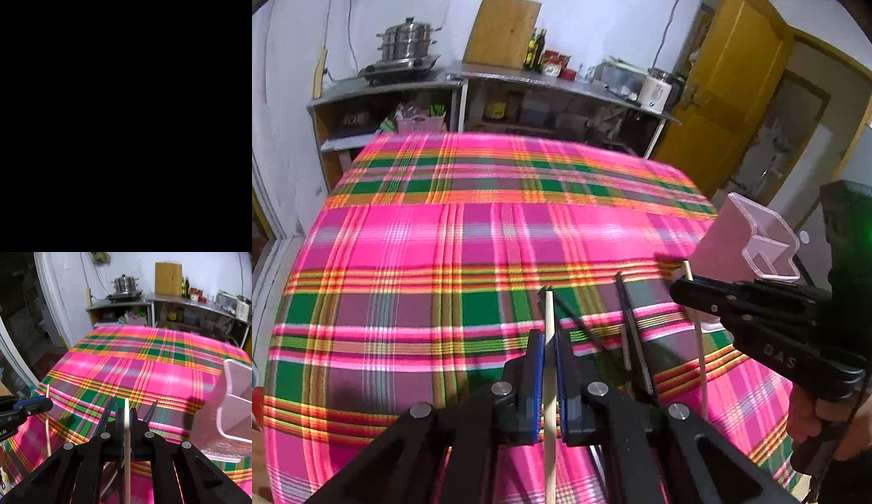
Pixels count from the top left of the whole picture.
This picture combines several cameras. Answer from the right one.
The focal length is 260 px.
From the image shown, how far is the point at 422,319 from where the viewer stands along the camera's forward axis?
0.202m

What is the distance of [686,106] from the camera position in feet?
4.064

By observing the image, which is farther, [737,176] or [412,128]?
[737,176]

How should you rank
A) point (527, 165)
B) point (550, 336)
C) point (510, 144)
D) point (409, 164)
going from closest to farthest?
1. point (550, 336)
2. point (409, 164)
3. point (527, 165)
4. point (510, 144)

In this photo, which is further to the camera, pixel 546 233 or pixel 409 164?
pixel 409 164

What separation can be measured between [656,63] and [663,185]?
1.433m

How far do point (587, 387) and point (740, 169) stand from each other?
3.898m

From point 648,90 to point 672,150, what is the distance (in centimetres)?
48.8

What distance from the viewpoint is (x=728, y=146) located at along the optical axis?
155.3cm

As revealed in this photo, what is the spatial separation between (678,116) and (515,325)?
5.078 feet

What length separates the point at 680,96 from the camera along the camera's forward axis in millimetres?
1126

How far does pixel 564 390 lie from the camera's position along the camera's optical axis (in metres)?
0.077

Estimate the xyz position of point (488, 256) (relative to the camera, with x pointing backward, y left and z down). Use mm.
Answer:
(-270, 77, 5)

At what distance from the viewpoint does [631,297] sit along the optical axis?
28.6cm

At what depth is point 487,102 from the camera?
1218mm

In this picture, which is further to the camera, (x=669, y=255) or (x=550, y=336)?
(x=669, y=255)

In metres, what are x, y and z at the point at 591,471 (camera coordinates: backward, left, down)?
(-0.153, -0.026, 0.172)

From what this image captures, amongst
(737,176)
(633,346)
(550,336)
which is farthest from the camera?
(737,176)

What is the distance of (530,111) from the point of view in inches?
52.77

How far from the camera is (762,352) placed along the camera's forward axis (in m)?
0.094

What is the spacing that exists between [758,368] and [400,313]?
1.450 ft

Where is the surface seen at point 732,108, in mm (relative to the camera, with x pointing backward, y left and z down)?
(-1291, -1147, -983)

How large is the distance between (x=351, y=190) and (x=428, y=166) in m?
0.128
